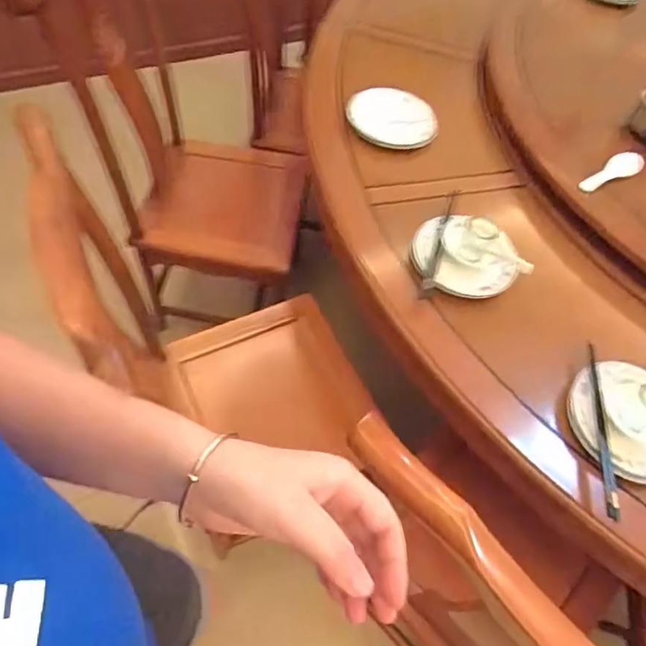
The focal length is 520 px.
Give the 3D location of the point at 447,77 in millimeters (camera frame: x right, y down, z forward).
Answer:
(279, -550, 1185)

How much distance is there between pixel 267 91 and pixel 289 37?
3.063 feet

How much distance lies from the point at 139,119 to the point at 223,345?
2.012 ft

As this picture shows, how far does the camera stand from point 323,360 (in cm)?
116.1

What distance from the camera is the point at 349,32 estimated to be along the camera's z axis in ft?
3.765

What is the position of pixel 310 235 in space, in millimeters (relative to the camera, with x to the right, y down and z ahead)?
(-43, -291, 1753)

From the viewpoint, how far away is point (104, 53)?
1040 mm

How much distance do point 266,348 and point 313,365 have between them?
0.365 feet

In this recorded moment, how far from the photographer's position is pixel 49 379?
1.107 ft

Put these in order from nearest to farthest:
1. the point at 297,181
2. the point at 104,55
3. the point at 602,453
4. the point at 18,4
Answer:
the point at 602,453
the point at 18,4
the point at 104,55
the point at 297,181

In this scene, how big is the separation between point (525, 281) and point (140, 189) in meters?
0.884

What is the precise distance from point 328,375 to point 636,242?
2.081ft

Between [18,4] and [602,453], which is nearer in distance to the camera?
[602,453]

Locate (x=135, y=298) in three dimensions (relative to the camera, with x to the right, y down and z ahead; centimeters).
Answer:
(-34.3, -4.4, 95.0)

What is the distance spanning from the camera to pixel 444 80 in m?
1.187

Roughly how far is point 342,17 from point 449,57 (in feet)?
0.821

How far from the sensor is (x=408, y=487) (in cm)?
46.4

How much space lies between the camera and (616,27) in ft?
3.718

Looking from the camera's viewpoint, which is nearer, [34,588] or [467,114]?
[34,588]

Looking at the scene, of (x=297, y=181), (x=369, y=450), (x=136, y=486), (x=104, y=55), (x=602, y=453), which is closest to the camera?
(x=136, y=486)

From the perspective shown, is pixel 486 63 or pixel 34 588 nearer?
pixel 34 588

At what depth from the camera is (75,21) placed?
968 mm

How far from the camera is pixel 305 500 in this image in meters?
0.293
